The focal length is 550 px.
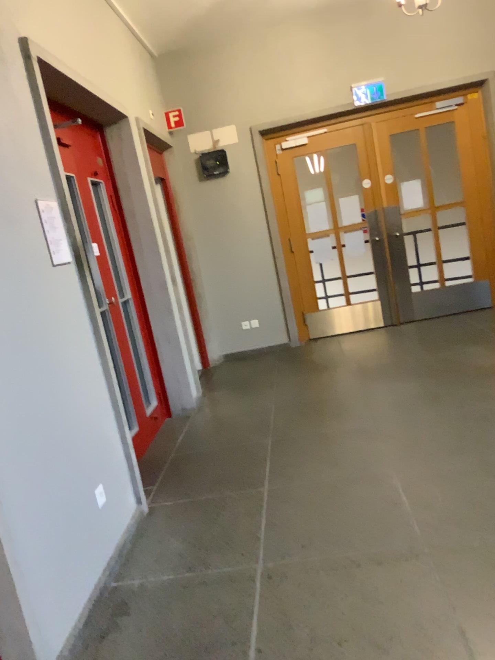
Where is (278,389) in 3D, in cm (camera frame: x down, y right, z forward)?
(59, 28, 480)

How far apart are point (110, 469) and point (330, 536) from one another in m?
1.08

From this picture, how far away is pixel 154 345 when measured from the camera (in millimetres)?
4352

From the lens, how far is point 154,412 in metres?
4.25

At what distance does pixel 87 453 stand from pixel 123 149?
2574 mm

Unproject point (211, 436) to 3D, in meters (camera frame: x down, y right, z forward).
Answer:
(0.83, -0.25, 3.99)

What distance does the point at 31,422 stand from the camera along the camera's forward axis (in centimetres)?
201

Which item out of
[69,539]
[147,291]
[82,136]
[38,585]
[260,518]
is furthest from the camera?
[147,291]

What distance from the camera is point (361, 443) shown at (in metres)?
3.33

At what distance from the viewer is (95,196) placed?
12.6 ft

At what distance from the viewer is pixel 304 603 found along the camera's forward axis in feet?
6.66

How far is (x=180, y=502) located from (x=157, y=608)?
2.85 ft

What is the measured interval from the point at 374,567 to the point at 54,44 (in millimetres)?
3038

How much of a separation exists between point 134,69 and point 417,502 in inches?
166

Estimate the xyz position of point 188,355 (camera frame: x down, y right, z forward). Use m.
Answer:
(0.28, -0.50, 4.67)

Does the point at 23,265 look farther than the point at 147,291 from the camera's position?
No

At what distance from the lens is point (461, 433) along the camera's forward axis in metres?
3.19

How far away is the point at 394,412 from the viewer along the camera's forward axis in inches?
146

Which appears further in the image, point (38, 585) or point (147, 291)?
point (147, 291)

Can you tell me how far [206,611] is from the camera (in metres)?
2.10

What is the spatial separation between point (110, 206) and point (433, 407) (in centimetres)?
270

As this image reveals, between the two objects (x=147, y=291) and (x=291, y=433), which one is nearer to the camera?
(x=291, y=433)

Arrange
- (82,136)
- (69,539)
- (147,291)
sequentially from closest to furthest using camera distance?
(69,539)
(82,136)
(147,291)
